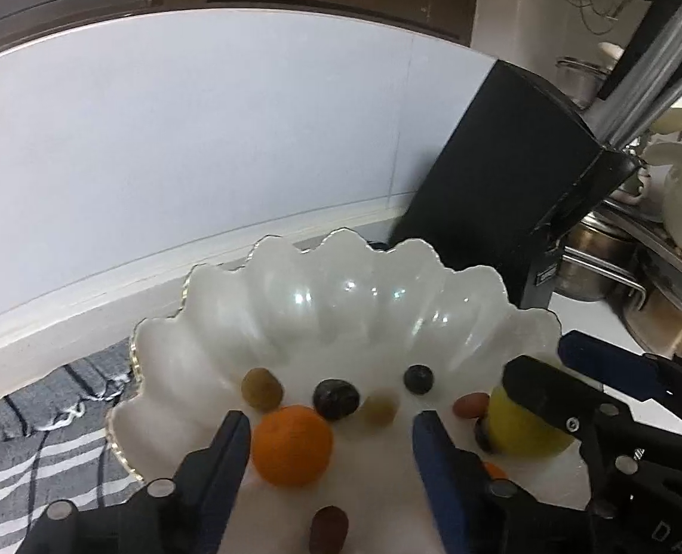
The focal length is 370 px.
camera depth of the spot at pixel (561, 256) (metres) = 0.304
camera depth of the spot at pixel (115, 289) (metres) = 0.250
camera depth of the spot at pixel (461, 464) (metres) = 0.080
